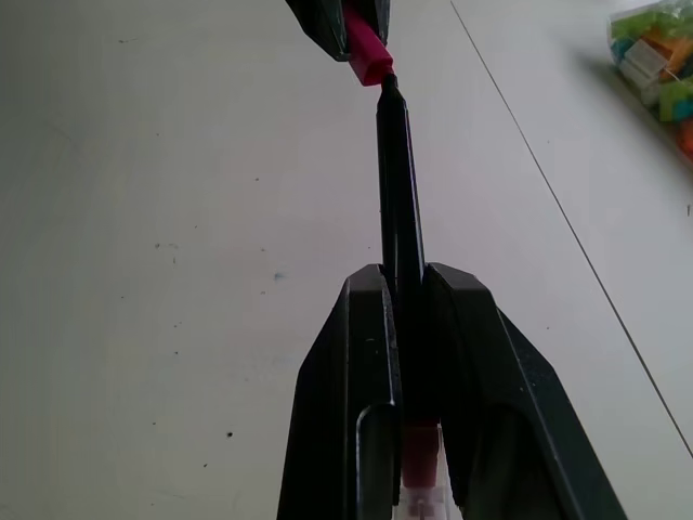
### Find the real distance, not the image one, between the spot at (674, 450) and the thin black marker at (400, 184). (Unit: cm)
24.1

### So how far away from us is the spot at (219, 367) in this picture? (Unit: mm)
174

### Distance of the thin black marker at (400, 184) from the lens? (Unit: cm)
9.9

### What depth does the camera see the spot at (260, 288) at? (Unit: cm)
19.5

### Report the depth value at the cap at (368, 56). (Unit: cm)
11.4

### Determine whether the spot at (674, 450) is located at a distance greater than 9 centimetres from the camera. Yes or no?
yes

